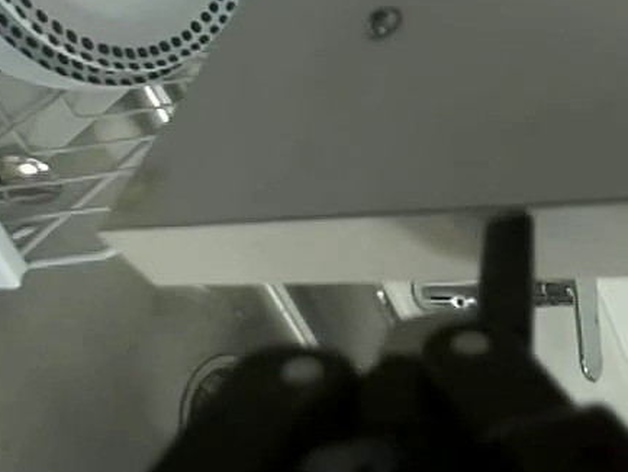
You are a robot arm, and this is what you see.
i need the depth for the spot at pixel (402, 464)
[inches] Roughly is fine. 5 in
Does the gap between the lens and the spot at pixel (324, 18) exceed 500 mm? no
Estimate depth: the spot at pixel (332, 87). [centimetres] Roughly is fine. 20 cm
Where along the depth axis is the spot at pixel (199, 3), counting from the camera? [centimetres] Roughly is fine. 76 cm
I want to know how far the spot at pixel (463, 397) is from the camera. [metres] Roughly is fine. 0.11 m
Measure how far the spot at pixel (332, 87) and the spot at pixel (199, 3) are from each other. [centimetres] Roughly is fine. 58 cm
